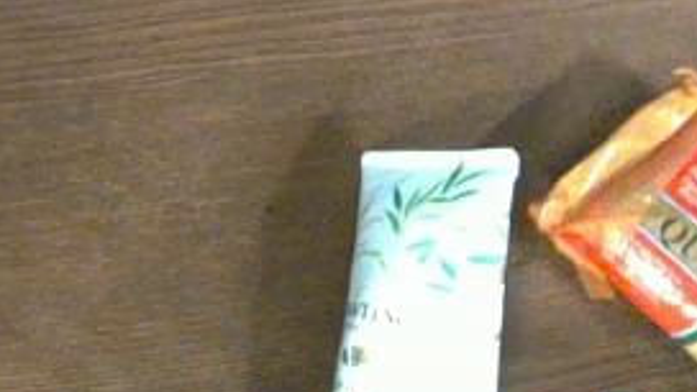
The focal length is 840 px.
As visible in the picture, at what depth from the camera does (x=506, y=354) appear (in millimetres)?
357

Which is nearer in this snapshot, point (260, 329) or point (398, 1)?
point (260, 329)

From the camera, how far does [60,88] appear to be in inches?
14.24

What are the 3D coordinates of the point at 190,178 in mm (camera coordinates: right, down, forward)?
(-69, -8, 360)

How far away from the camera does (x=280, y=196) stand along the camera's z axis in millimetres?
362

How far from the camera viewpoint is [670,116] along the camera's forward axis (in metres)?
0.345

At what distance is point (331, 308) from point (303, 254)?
25 millimetres

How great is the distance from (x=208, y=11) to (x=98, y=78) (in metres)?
0.059

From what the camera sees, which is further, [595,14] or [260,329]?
[595,14]

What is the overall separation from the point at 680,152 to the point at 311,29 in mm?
154

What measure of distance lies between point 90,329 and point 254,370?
72 millimetres

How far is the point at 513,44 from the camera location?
0.382 meters

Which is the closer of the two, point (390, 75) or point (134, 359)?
point (134, 359)

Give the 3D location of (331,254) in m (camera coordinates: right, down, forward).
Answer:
(-0.008, 0.025, 0.360)

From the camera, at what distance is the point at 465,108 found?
375 millimetres

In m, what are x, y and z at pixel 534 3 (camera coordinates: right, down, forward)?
(0.080, -0.085, 0.386)

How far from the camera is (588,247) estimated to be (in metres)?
0.334

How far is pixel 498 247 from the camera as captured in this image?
31.9 cm

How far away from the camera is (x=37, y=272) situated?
0.347 m

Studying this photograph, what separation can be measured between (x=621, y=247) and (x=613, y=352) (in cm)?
5.3

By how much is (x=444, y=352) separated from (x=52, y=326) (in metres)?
0.162
